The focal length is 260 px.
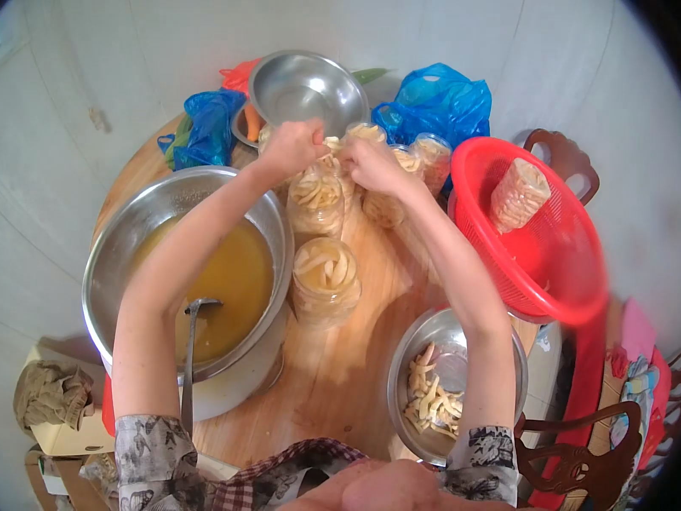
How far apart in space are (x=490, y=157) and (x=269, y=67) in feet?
1.837

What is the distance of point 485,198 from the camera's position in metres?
0.606

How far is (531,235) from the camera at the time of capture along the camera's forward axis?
53.6 cm

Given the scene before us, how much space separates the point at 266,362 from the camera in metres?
0.385

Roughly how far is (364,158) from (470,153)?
262 mm

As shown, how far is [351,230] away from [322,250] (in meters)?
0.225

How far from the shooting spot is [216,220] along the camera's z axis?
277 millimetres

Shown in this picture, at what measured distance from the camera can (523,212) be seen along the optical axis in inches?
18.45

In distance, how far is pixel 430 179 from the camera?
516 mm

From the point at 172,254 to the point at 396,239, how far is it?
443 millimetres

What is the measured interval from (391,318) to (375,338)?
0.048 metres

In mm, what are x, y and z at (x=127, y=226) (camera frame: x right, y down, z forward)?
(-405, -60, 379)

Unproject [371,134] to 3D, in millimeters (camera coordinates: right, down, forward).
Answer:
(69, -248, 497)

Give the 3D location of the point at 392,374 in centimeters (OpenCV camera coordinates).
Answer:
(7.7, 16.9, 34.5)

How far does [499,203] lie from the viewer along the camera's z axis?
50.8cm

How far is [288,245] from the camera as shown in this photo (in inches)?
14.30

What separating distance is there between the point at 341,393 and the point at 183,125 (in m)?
0.891

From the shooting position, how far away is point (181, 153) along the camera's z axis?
49.7cm
